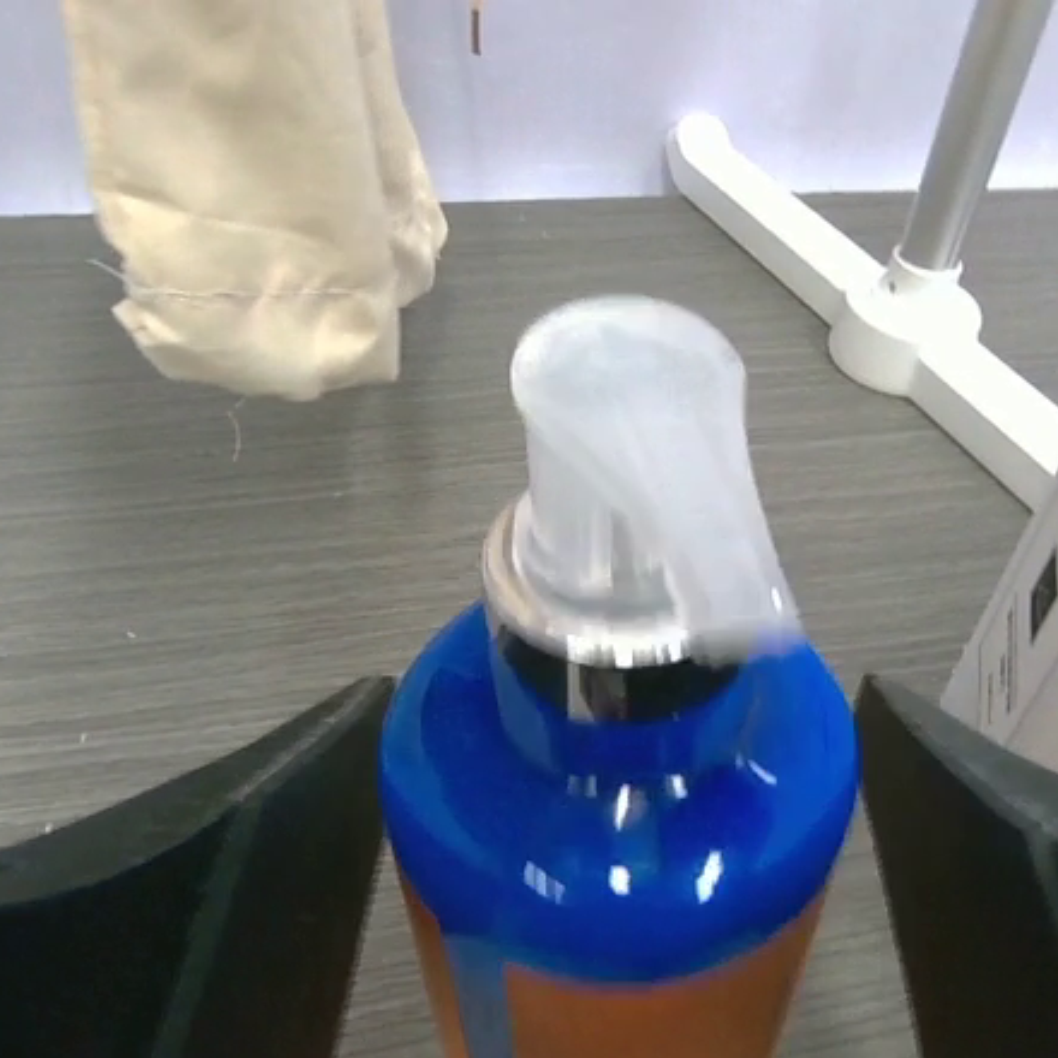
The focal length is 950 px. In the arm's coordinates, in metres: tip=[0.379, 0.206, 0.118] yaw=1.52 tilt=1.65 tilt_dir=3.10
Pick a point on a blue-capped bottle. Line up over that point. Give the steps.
Blue-capped bottle: at (616, 775)
Spot straight below the gripper: (624, 700)
Offset right in the image: about -0.001 m
Offset up in the image: about -0.036 m
Image right, in the arm's axes = (cos(yaw), sin(yaw)) = (cos(1.52), sin(1.52)) = (0.051, 0.999)
Image up, in the arm's axes = (-sin(yaw), cos(yaw)) = (-0.999, 0.051)
Move = offset right * image right + offset up * image up = -0.001 * (0.051, 0.999) + (-0.036) * (-0.999, 0.051) = (0.036, -0.003) m
New position = tip + move = (0.379, 0.206) + (0.036, -0.003) = (0.415, 0.203) m
Length of the move = sqrt(0.036^2 + (-0.003)^2) = 0.036 m
Lined up already (within 0.02 m)? 0.036 >= 0.02, so no
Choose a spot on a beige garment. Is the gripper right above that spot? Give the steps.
Beige garment: at (270, 210)
Spot straight below the gripper: (624, 700)
Offset right in the image: about -0.090 m
Offset up in the image: about 0.138 m
Image right, in the arm's axes = (cos(yaw), sin(yaw)) = (cos(1.52), sin(1.52)) = (0.051, 0.999)
Image up, in the arm's axes = (-sin(yaw), cos(yaw)) = (-0.999, 0.051)
Move = offset right * image right + offset up * image up = -0.090 * (0.051, 0.999) + 0.138 * (-0.999, 0.051) = (-0.142, -0.083) m
New position = tip + move = (0.379, 0.206) + (-0.142, -0.083) = (0.237, 0.123) m
Length of the move = sqrt((-0.142)^2 + (-0.083)^2) = 0.164 m
Lined up (within 0.02 m)? 0.164 >= 0.02, so no
